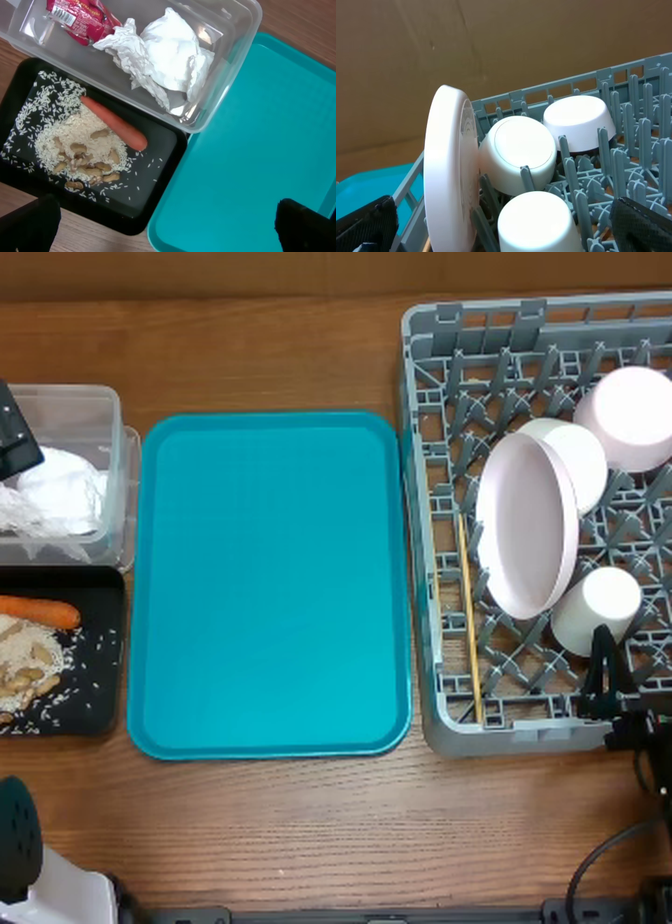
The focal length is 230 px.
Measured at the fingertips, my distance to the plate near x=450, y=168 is 97 mm.
